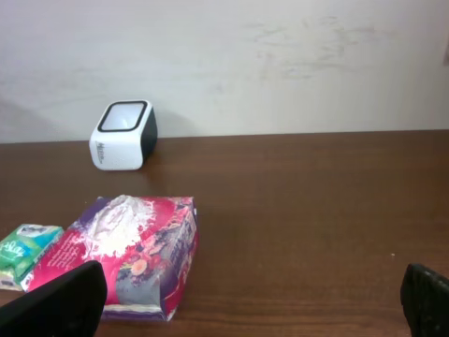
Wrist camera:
Relative to my fingers, the teal pack is on my left.
Projected onto the approach axis, the distance from the fingertips to the teal pack comes to 0.162 m.
